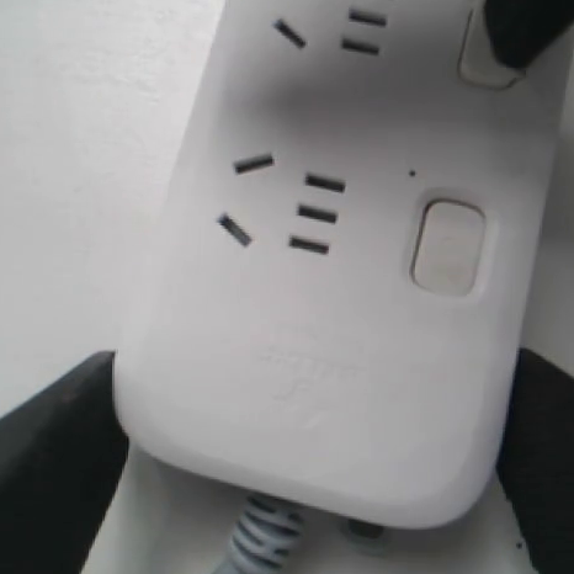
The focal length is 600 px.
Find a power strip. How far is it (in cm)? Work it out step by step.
Location: (318, 349)
Opposite edges: (171, 186), (528, 286)
Apparent size = sqrt((528 - 171)**2 + (286 - 186)**2) = 371 px
Real size ~ 7.0 cm
Depth = focal length * real size / apparent size = 600 * 7.0 / 371 = 11.3 cm
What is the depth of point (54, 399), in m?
0.10
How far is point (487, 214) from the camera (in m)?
0.11
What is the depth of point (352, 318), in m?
0.11
